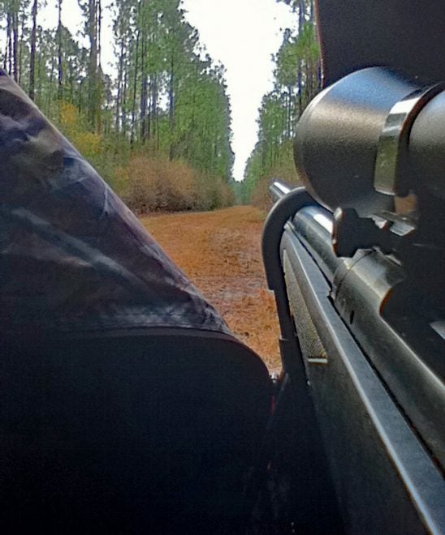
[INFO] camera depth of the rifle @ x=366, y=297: 46.3 centimetres.
